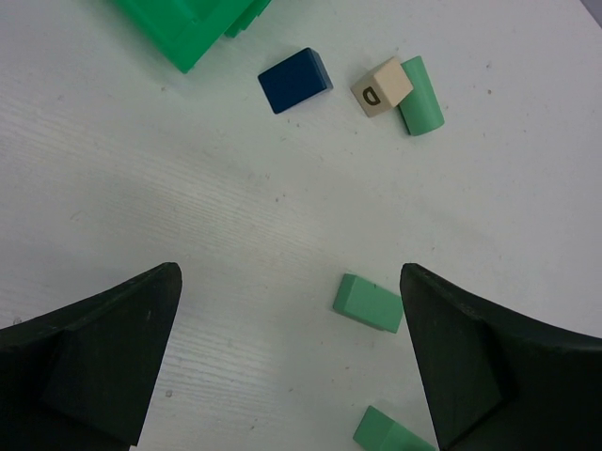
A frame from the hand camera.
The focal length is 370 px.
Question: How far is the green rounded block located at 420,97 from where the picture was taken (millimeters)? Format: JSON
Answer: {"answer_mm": 292}

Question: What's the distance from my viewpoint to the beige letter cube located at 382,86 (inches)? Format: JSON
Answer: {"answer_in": 10.8}

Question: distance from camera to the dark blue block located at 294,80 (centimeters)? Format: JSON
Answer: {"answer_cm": 25.0}

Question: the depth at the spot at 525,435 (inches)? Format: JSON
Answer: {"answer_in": 2.7}

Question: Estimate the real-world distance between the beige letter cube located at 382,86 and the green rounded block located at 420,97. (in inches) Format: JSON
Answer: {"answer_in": 1.5}

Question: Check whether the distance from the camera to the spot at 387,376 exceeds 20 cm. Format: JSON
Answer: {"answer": true}

